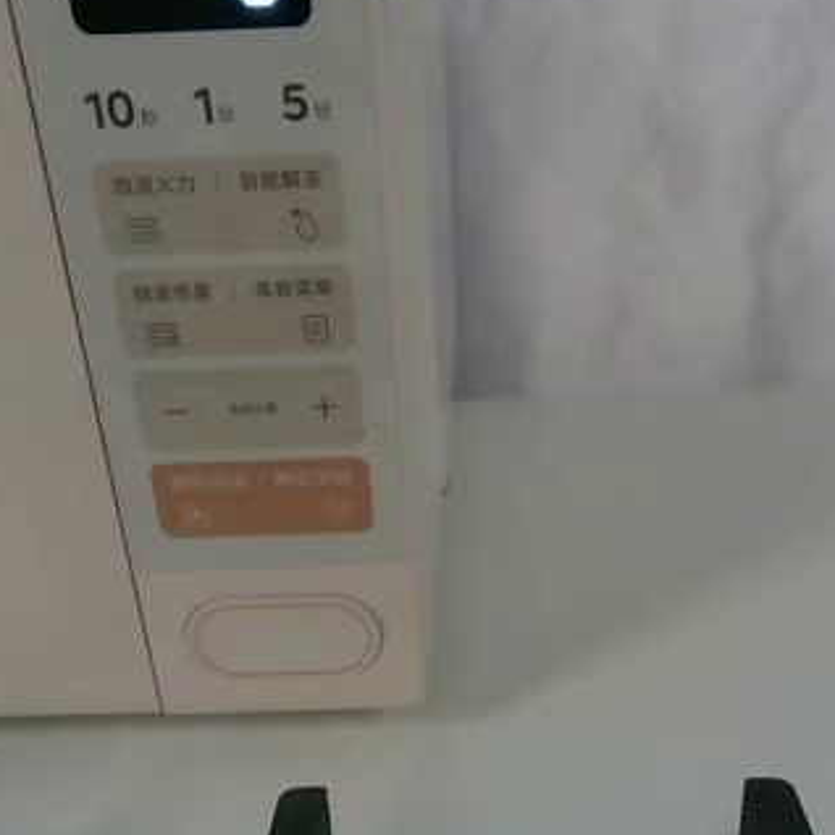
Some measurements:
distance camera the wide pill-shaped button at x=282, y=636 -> 11.8 in
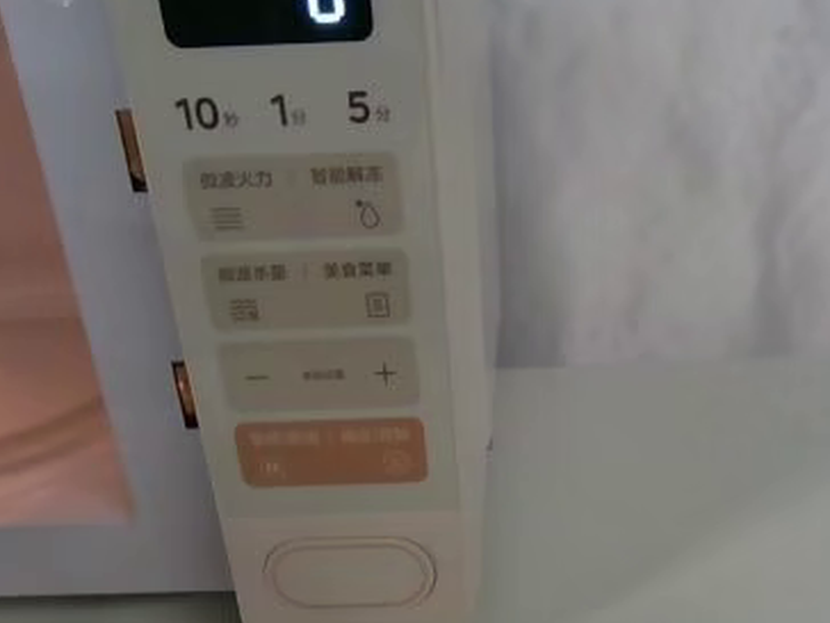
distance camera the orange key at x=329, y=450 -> 10.9 in
